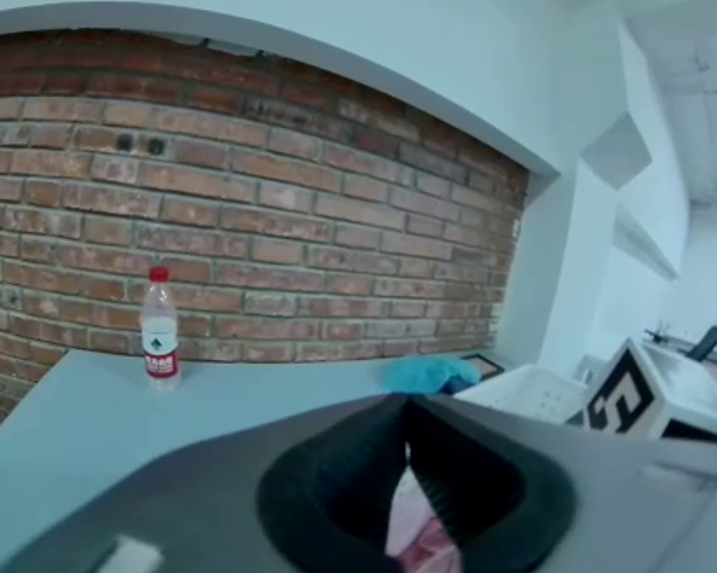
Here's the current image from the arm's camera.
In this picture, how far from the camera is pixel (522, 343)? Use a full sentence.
In camera coordinates, pixel (522, 343) has a depth of 31.2 in.
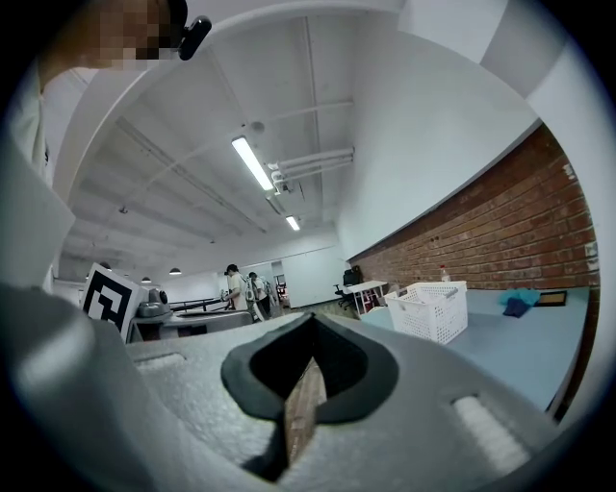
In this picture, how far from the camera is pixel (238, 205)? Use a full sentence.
In camera coordinates, pixel (238, 205) has a depth of 140.3 in.
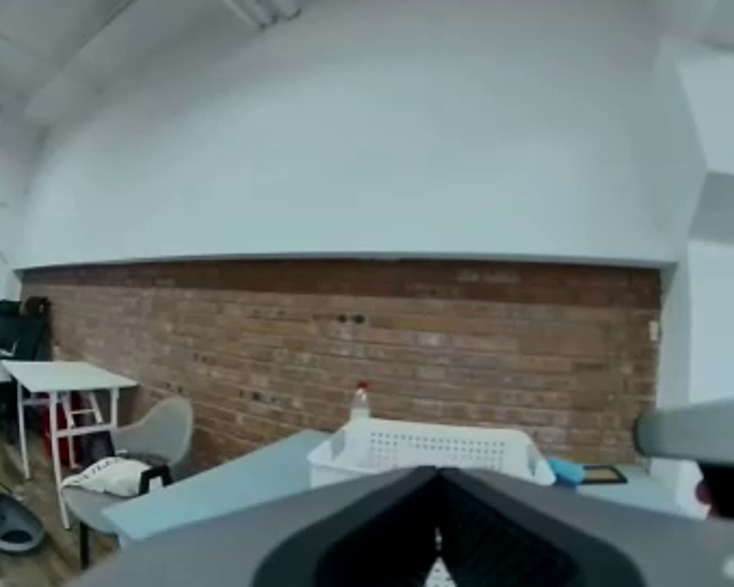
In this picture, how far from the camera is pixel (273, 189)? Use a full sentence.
In camera coordinates, pixel (273, 189) has a depth of 51.7 in.
